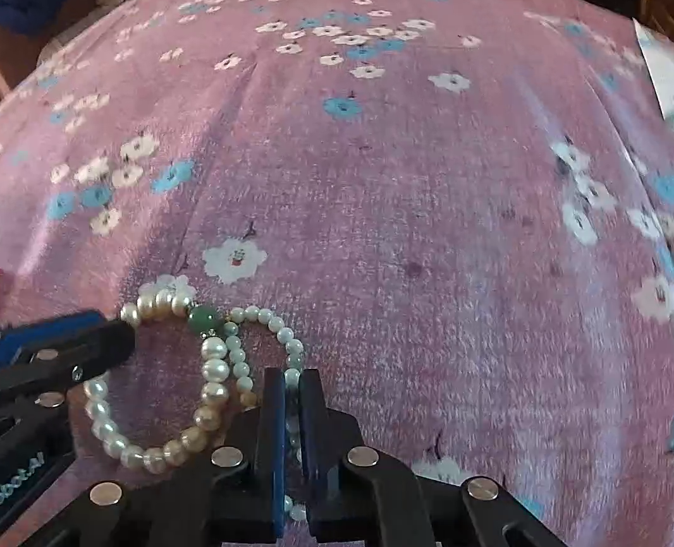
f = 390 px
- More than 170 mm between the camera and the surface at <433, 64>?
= Yes
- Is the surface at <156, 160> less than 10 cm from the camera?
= No
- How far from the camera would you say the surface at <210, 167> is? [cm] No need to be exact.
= 19
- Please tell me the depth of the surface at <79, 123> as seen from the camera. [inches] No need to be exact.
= 10
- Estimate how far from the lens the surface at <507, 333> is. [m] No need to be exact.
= 0.14
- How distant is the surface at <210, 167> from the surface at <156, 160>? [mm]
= 41
